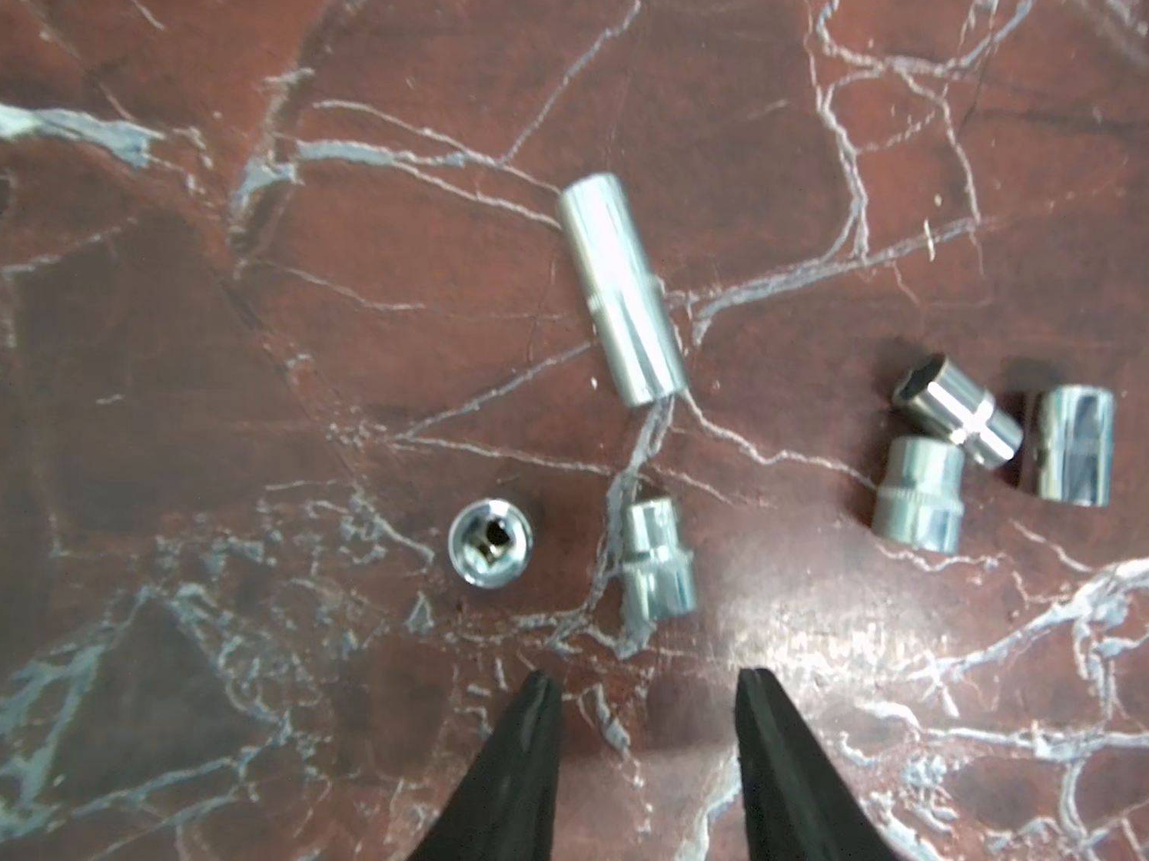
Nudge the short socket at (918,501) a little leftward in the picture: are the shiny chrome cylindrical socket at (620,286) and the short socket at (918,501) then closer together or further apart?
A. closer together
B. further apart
A
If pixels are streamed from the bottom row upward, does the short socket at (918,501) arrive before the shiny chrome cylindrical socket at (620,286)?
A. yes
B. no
A
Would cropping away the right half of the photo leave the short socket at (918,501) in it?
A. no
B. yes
A
